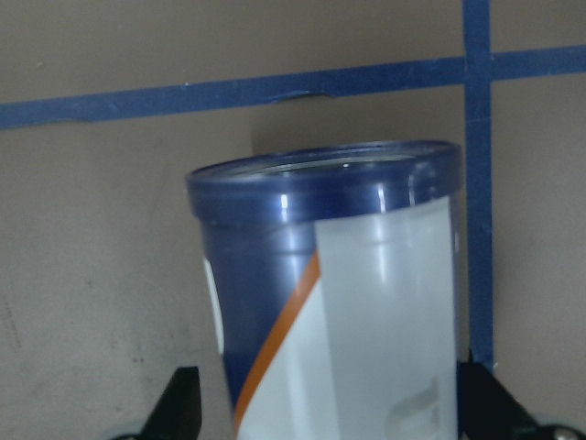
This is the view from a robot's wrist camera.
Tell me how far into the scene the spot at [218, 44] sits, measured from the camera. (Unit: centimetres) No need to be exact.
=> Close to 15 cm.
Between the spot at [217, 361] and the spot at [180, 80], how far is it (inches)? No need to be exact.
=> I'd say 4 in.
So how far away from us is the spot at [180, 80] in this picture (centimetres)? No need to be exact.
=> Estimated at 15 cm.
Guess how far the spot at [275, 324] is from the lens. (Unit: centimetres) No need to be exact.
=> Roughly 10 cm from the viewpoint.
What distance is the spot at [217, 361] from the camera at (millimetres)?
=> That's 179 mm.
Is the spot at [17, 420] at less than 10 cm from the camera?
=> No.
